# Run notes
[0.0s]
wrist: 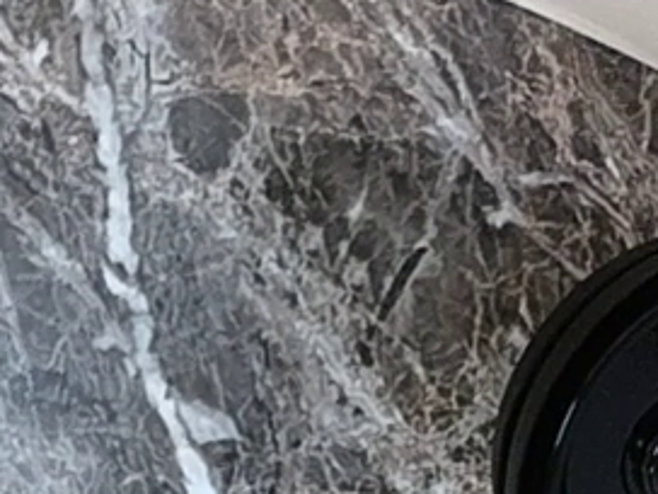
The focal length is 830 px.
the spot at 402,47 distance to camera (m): 0.161
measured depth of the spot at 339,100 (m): 0.162
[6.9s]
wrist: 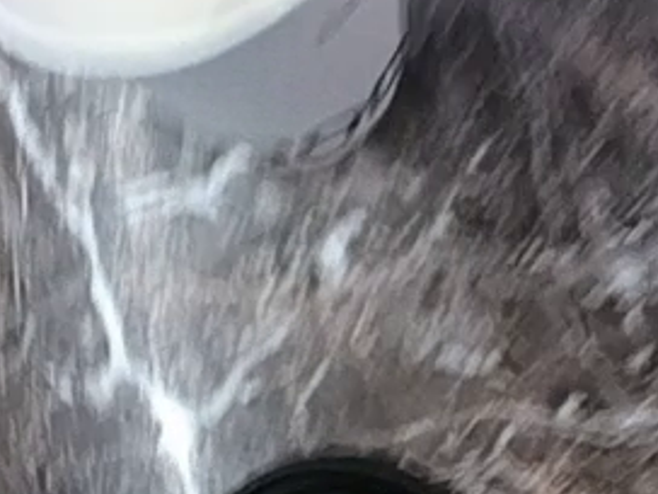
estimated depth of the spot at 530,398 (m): 0.214
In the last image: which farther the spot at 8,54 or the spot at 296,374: spot at 8,54
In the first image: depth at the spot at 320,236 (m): 0.164
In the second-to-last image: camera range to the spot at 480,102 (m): 0.162
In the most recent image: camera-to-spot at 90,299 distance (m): 0.243
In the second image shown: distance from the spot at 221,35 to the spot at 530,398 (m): 0.134
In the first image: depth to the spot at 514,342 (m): 0.166
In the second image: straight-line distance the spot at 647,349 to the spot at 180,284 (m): 0.133
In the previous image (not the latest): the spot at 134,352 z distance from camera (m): 0.166
